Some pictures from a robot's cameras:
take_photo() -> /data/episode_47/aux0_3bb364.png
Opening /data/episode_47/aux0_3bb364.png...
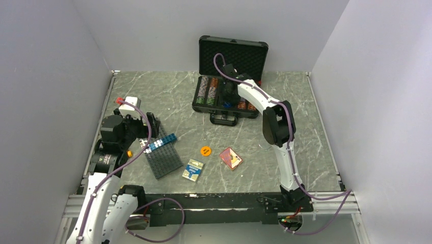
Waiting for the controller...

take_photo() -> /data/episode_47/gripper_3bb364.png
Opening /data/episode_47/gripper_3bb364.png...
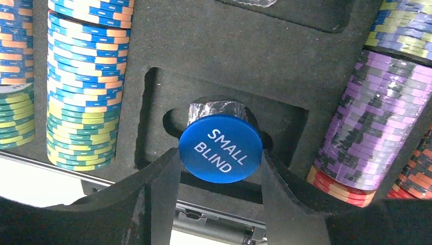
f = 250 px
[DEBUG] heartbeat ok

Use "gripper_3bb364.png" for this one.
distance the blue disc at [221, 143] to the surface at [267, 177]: 3.9 centimetres
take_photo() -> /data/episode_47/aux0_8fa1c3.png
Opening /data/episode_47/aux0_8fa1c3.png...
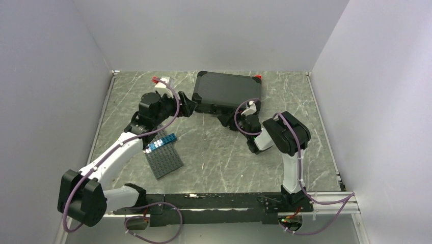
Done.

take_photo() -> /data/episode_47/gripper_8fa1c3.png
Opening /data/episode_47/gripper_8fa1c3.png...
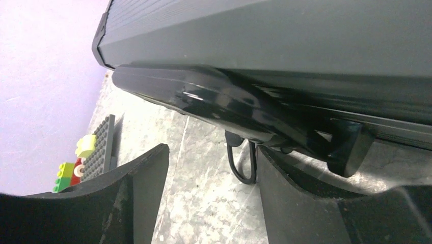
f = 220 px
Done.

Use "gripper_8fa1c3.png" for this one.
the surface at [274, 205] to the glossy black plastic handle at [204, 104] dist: 6.1 centimetres
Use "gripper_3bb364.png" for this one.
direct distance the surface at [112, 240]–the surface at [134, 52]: 10.0 centimetres
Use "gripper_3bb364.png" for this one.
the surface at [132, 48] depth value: 13.5 centimetres
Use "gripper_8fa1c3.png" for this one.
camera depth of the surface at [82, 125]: 64.4 centimetres
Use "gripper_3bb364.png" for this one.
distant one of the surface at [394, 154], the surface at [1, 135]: the surface at [1, 135]
